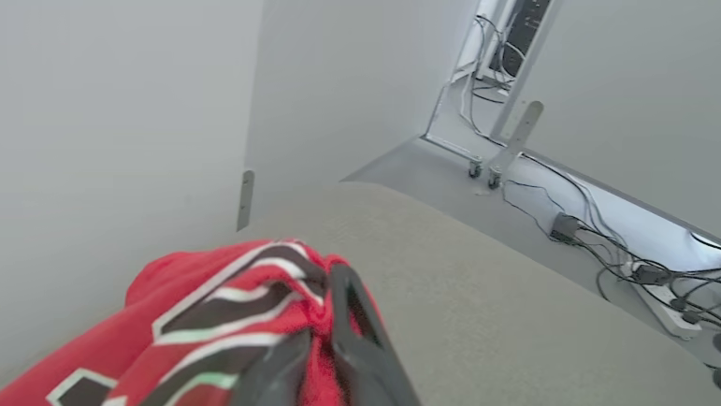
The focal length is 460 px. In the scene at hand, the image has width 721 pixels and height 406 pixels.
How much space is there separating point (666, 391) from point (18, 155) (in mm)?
587

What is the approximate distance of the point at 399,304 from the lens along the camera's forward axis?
0.425 meters

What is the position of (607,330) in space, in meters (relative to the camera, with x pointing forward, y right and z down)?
(0.470, 0.242, 0.126)

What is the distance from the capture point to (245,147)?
0.619m

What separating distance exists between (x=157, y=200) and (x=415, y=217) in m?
0.299

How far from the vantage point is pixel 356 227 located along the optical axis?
1.689ft

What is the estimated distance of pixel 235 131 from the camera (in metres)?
0.583

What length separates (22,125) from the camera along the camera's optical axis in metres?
0.339

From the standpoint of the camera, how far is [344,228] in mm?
510

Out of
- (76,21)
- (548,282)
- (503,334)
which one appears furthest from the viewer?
(548,282)

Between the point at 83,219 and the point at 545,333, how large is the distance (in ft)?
1.479

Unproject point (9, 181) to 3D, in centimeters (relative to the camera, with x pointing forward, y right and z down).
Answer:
(34.4, -28.1, -1.8)

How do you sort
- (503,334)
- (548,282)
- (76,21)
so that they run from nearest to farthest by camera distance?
(76,21)
(503,334)
(548,282)

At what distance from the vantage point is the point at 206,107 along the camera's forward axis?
20.52 inches

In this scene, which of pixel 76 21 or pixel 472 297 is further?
pixel 472 297

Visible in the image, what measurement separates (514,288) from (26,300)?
475mm

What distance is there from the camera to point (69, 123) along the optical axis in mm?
374

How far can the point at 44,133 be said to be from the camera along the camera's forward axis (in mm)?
356

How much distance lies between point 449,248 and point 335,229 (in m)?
0.129

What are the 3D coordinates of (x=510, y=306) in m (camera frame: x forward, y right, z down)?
(0.463, 0.145, 0.101)

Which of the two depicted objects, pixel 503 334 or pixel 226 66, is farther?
pixel 226 66

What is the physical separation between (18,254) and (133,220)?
0.399 ft

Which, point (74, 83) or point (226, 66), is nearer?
point (74, 83)
